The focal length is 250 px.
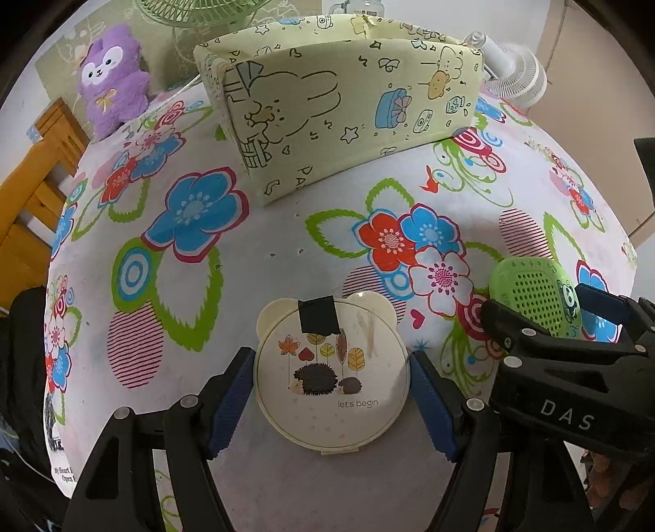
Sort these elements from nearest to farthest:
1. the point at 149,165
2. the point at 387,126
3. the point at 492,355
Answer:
the point at 492,355
the point at 387,126
the point at 149,165

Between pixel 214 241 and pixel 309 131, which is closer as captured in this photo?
pixel 309 131

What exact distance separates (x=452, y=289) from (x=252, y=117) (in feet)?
0.463

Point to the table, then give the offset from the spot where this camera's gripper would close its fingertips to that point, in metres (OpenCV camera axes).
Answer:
(286,254), offset (-0.025, -0.053, 0.012)

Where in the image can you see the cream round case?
(331, 375)

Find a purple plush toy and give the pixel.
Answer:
(112,77)

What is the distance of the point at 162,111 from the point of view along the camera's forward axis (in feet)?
0.808

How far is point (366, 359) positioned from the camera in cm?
11.1

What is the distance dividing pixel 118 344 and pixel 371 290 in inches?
6.67

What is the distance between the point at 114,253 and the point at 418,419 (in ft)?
0.797

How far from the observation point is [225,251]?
0.474ft

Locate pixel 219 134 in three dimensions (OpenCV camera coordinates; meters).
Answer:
(-0.109, -0.148, 0.197)

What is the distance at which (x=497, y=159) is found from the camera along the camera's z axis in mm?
183

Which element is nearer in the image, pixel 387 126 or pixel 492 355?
pixel 492 355

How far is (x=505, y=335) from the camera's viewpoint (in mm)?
96

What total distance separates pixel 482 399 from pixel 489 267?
0.270ft

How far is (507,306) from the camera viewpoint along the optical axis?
0.109 metres

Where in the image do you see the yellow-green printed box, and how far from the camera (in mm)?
(339, 98), 106 mm

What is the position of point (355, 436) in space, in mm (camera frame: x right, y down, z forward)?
(12, 68, 98)

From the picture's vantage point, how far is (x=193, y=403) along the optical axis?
70 millimetres

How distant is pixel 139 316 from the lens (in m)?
0.130
